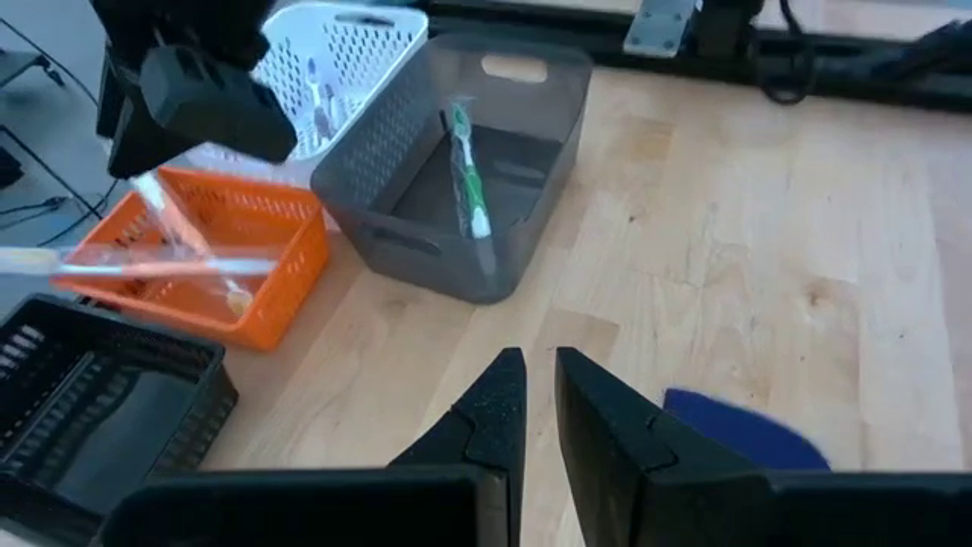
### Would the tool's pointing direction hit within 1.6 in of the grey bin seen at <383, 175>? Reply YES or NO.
NO

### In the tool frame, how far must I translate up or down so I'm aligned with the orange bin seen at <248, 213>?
1.0 in down

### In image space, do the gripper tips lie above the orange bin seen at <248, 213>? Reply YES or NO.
NO

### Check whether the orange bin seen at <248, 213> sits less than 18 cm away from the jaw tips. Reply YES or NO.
NO

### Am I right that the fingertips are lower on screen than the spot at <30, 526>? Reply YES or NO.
NO

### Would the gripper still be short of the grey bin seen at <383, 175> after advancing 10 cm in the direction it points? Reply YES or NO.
YES

